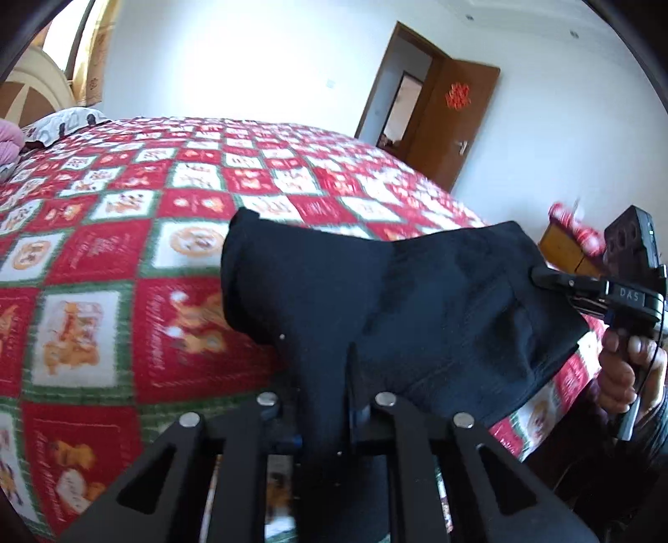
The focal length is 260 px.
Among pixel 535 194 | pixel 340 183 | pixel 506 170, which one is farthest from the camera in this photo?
pixel 506 170

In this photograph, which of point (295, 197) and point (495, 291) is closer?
point (495, 291)

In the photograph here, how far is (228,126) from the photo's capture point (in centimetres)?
81.1

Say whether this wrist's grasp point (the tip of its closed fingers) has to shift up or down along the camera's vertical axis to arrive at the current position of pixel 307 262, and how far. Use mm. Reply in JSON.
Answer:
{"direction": "up", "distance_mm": 47}

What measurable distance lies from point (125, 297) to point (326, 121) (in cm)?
260.2

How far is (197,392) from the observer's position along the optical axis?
0.120 meters

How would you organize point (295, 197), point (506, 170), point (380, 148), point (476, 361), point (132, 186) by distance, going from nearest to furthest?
point (476, 361), point (132, 186), point (295, 197), point (506, 170), point (380, 148)

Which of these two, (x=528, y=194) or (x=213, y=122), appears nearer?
(x=213, y=122)

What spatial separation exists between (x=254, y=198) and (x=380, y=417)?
13.04 inches

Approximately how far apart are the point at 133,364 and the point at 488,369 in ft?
0.718

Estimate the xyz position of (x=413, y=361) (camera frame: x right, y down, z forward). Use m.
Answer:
(0.049, 0.042, 0.132)

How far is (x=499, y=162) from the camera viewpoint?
1.841 metres

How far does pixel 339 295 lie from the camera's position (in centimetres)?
13.5

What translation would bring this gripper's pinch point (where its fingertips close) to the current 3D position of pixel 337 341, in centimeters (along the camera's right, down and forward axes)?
(0.6, -0.8, -1.2)

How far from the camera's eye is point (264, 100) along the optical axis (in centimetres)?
178.9

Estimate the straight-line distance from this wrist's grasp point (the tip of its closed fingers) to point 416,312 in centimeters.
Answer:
5.9

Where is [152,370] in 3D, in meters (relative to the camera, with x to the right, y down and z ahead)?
(-0.100, 0.050, 0.117)

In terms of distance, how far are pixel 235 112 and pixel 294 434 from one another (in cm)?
241.7

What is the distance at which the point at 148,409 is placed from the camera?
100 mm

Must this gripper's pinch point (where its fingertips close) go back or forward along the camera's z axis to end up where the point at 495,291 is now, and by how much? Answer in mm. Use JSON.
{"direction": "forward", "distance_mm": 28}

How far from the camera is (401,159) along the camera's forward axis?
9.411ft

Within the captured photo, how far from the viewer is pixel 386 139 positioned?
410.5cm

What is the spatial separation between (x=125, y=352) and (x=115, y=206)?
0.211 metres

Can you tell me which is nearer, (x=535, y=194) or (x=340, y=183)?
(x=340, y=183)

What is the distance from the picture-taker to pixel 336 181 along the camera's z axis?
48.9 centimetres

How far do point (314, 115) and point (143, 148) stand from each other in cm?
215.4

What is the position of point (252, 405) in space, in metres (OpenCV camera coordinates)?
(-0.024, 0.040, 0.075)
